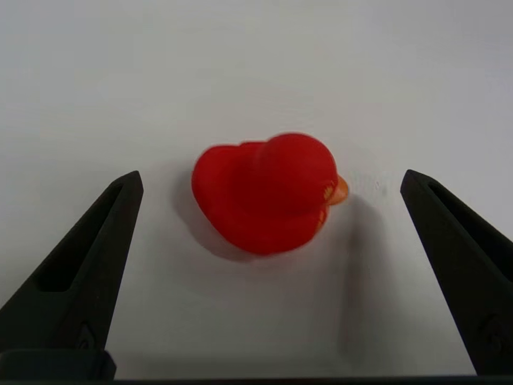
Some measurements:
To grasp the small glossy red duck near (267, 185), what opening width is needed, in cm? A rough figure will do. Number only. 5
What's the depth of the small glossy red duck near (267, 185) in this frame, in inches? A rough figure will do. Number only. 4
